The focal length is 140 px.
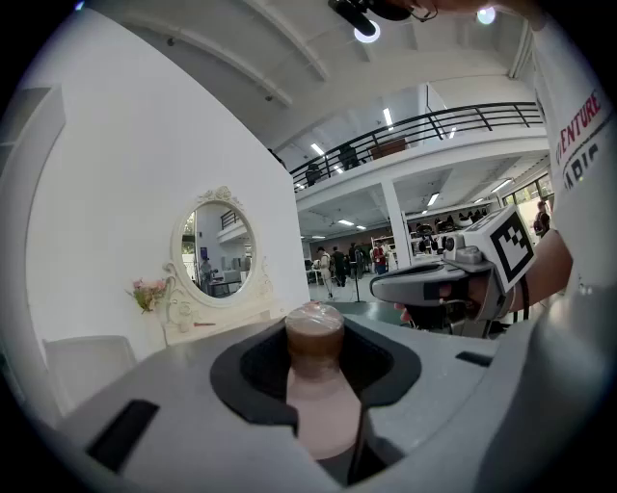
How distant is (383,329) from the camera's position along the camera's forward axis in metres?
0.07

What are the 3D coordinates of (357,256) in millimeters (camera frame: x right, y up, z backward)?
(1233, -267, -3674)

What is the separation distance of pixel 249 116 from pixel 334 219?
3.87 metres

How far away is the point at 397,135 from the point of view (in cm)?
262.9

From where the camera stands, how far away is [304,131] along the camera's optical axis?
3.44m

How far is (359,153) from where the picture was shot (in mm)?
3139

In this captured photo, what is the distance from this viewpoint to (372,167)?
8.745 ft

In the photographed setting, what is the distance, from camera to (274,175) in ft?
4.24

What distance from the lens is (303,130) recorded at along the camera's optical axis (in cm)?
342.2

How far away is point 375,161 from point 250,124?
3350 mm

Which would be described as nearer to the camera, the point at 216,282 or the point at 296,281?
the point at 216,282

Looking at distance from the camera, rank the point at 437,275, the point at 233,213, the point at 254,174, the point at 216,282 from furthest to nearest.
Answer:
the point at 254,174 → the point at 233,213 → the point at 216,282 → the point at 437,275

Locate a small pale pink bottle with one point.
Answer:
[315, 385]

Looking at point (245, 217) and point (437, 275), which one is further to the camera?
point (245, 217)

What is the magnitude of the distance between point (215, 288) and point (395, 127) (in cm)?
438.2

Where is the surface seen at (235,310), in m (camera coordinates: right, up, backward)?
(-0.445, -0.388, -0.782)

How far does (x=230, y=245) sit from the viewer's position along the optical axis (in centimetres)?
86.4

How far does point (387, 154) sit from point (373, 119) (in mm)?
1330
